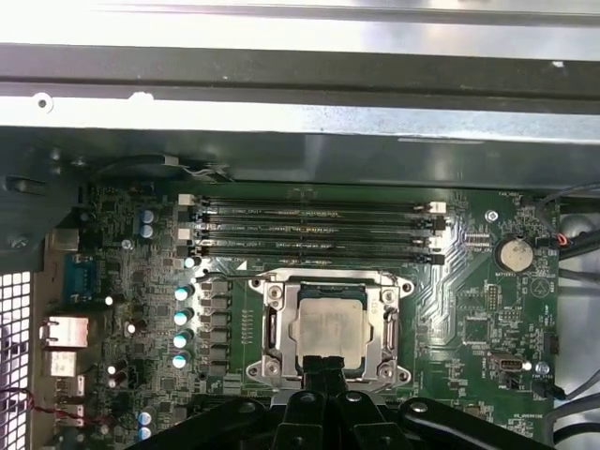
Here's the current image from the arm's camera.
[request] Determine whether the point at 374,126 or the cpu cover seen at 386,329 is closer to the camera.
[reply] point at 374,126
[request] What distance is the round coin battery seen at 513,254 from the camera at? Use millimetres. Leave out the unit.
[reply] 226
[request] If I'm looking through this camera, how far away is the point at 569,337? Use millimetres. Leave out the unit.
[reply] 245
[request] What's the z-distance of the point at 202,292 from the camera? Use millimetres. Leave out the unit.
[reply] 232
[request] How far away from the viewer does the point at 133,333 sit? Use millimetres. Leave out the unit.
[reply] 232
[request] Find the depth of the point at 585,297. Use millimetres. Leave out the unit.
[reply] 246
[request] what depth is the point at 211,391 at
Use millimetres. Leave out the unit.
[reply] 232
